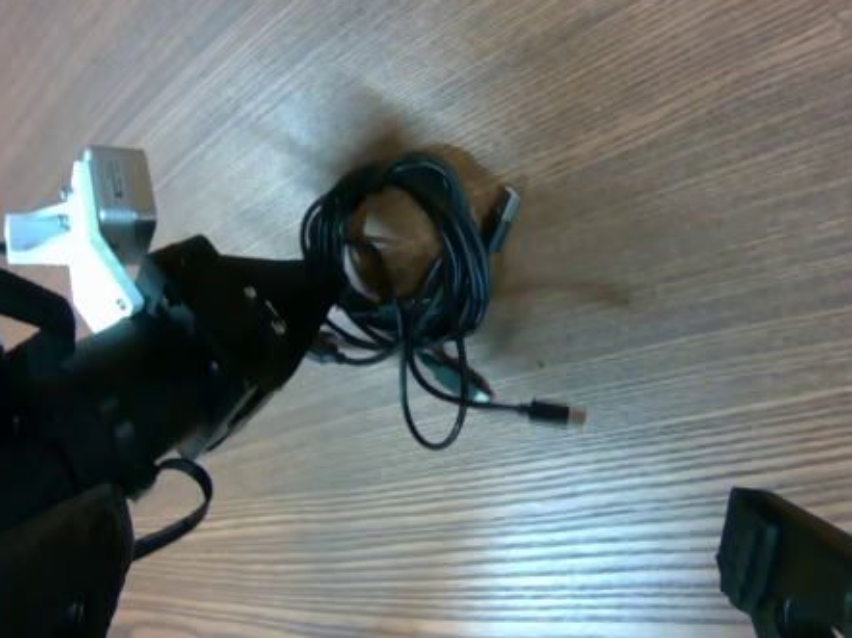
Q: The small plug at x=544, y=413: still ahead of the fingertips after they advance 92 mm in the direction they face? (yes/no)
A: yes
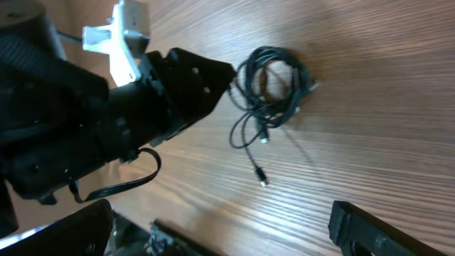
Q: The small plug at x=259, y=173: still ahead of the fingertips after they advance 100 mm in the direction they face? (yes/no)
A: yes
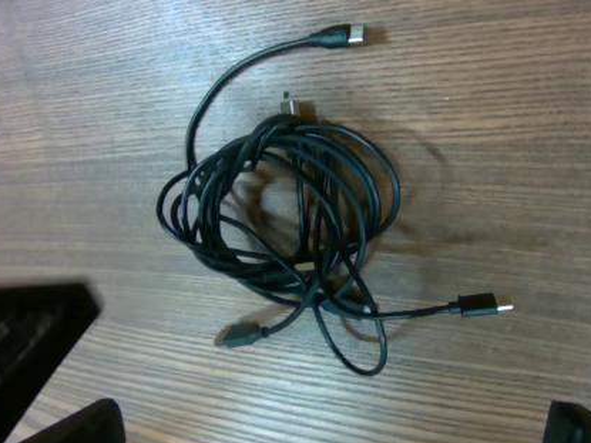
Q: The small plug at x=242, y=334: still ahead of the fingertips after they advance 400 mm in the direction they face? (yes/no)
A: no
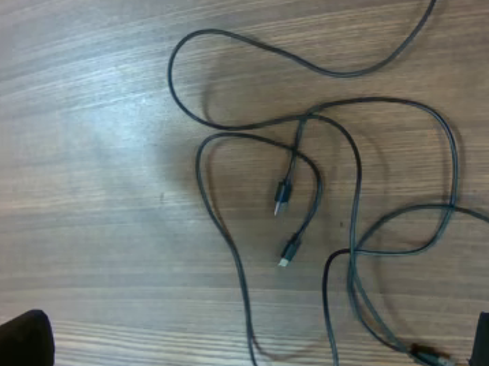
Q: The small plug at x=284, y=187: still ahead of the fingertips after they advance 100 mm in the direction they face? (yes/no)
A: yes
